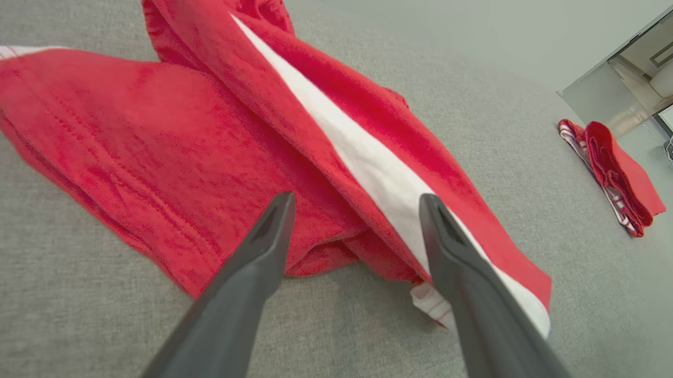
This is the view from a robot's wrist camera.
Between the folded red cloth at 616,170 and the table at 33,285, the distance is 21.6 inches.
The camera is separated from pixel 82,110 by 5.3 inches.
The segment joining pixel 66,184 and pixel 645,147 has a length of 130.0 inches.
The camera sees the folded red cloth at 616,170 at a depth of 15.1 inches.
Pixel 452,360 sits 6.7 inches from the camera.
